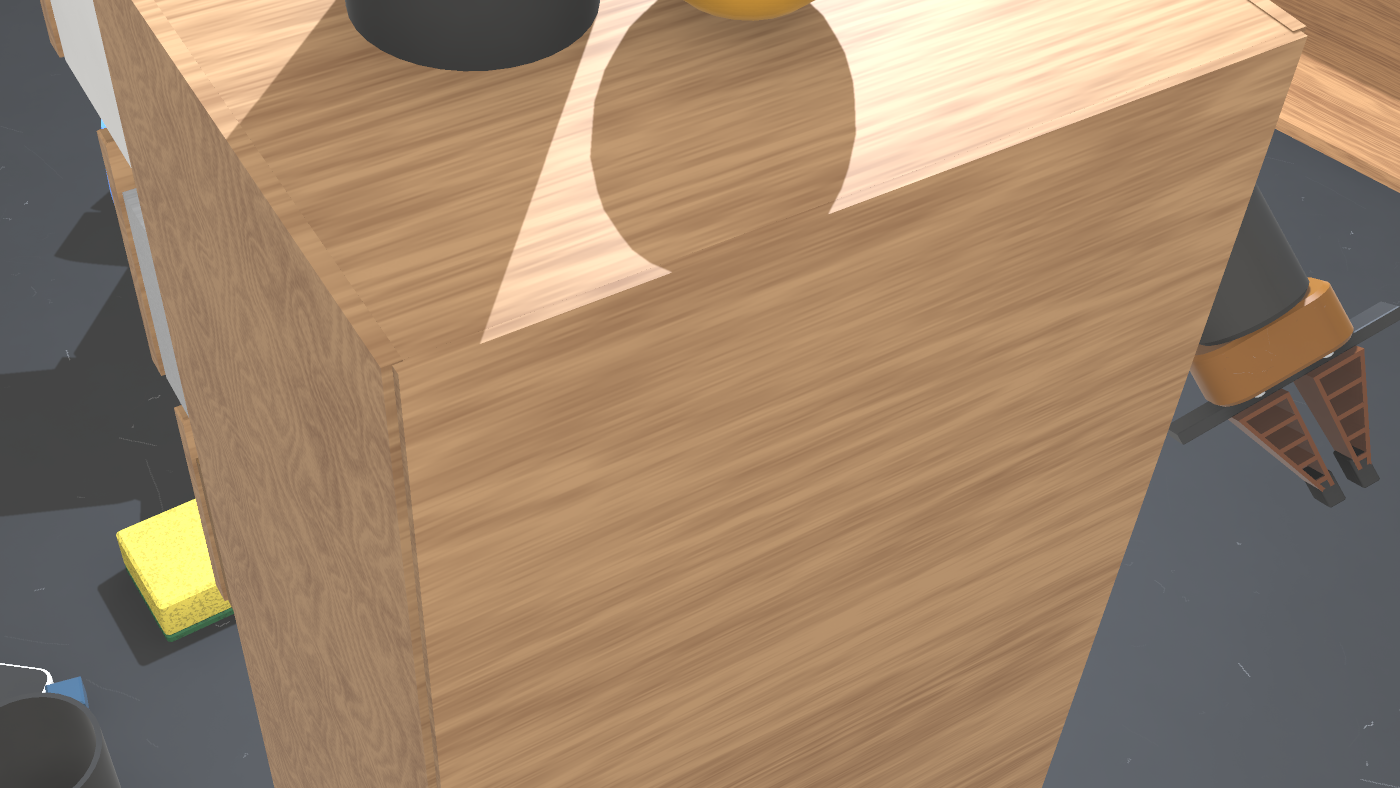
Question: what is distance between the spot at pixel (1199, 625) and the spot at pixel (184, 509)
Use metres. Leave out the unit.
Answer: 0.634

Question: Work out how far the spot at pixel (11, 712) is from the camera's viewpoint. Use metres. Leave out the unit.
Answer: 0.915

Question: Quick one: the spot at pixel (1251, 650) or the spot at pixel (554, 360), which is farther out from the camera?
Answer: spot at pixel (1251, 650)

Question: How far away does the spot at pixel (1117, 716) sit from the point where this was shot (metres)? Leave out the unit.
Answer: 1.046

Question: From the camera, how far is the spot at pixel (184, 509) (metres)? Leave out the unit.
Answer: 1.076

